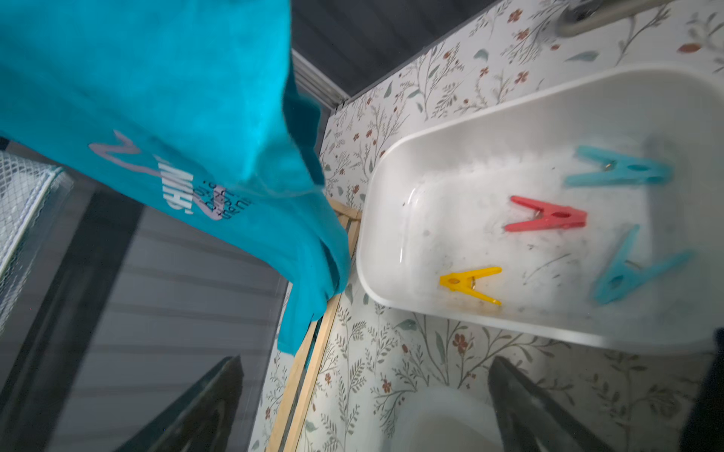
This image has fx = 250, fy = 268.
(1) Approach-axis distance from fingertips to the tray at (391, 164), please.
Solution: 0.222 meters
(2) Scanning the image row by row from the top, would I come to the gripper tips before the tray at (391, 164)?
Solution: no
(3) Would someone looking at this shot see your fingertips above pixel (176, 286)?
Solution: no
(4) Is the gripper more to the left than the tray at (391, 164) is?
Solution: yes
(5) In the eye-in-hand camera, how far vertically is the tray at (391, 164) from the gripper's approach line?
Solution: up 0.016 meters
